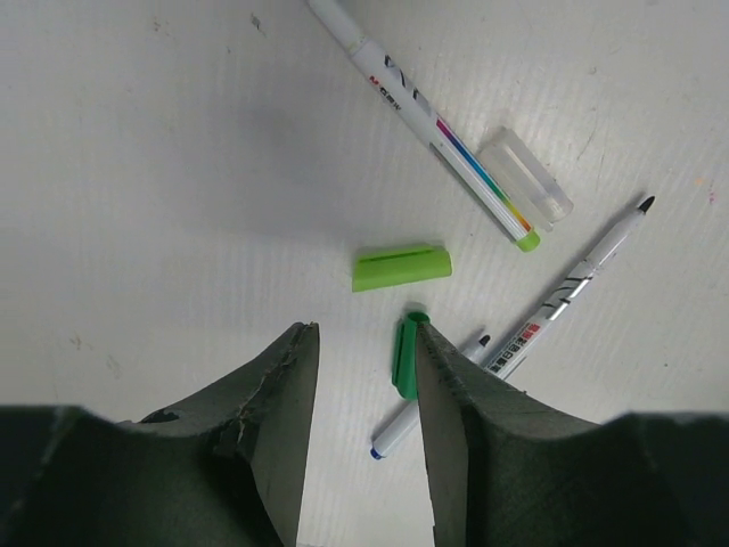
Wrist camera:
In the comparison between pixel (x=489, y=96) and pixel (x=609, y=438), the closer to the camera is pixel (x=609, y=438).
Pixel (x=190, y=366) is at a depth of 8.4 inches.
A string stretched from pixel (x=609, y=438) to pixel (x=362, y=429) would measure 8.1 inches.
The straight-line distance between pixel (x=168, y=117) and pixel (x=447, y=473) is 6.1 inches.
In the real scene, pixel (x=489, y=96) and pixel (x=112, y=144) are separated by 5.7 inches, point to point.
